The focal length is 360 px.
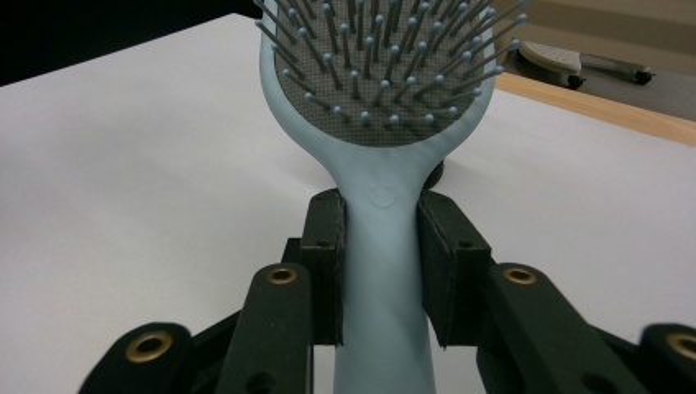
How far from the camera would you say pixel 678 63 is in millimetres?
1072

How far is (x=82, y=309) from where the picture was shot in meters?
0.198

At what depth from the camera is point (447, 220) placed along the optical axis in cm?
7.8

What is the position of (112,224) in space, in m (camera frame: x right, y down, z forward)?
(-0.162, 0.019, 0.244)

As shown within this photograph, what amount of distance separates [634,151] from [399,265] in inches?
12.77

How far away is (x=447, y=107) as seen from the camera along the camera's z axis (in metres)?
0.088

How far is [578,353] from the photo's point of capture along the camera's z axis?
0.048 metres

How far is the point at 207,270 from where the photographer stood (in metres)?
0.217

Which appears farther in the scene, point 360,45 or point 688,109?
point 688,109

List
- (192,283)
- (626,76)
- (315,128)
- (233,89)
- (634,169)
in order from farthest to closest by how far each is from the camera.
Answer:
(626,76), (233,89), (634,169), (192,283), (315,128)

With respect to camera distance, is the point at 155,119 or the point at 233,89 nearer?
the point at 155,119

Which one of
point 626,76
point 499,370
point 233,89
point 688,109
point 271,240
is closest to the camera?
point 499,370

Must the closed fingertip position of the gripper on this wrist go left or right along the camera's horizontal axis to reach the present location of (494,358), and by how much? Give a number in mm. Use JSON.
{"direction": "right", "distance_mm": 19}

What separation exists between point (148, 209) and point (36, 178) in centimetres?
10.8

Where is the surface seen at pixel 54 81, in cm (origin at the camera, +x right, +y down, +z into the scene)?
(-33.4, -13.2, 40.4)

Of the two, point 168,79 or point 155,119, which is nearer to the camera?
point 155,119

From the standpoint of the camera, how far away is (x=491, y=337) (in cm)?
6.7

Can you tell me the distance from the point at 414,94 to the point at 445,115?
1.0 centimetres

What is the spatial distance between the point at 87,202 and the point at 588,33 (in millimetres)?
1442

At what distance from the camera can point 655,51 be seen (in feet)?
3.570

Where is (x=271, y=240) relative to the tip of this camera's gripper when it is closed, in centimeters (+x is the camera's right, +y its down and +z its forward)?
(-5.8, 2.2, 12.1)

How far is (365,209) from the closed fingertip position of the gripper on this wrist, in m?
0.029

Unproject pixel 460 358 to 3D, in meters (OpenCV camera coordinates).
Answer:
(0.057, 0.081, 0.177)

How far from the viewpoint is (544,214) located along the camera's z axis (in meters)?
0.249

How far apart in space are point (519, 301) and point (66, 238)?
277 millimetres

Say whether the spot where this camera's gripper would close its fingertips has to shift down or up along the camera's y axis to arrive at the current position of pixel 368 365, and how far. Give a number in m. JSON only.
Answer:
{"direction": "down", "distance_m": 0.032}

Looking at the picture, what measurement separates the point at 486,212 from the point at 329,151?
0.643 feet
